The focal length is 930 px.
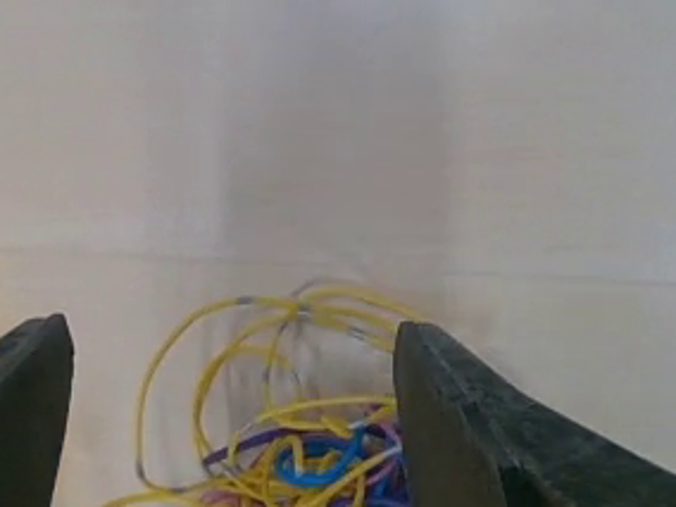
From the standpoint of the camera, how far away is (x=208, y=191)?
0.218 m

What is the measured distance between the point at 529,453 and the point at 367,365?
12.9 centimetres

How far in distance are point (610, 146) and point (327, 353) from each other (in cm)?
7.9

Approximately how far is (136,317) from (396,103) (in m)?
0.082

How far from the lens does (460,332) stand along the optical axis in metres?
0.215

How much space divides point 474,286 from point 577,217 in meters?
0.027

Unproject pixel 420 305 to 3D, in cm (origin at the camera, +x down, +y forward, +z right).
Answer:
(1.2, 21.5, 1.8)

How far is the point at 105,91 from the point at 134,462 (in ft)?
0.308

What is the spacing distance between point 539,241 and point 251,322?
6.9 centimetres

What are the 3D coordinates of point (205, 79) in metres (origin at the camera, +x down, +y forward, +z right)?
(-0.040, 0.213, -0.031)

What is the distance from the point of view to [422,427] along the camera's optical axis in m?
0.125

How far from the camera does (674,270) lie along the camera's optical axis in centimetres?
20.5

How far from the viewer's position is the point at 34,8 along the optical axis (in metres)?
0.217

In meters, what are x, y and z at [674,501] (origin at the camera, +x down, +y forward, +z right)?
(0.021, 0.080, 0.028)

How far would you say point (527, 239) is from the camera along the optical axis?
0.208 meters

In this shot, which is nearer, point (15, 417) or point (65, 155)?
point (15, 417)

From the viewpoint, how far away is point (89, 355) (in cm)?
23.2

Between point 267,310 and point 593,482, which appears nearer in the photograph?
point 593,482

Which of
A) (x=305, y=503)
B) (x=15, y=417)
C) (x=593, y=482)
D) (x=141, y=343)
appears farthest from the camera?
(x=141, y=343)

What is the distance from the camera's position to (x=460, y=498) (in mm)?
101

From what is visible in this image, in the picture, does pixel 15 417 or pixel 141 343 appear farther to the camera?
pixel 141 343

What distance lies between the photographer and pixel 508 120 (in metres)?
0.204

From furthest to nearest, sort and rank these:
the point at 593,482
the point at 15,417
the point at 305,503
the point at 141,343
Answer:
1. the point at 141,343
2. the point at 305,503
3. the point at 15,417
4. the point at 593,482
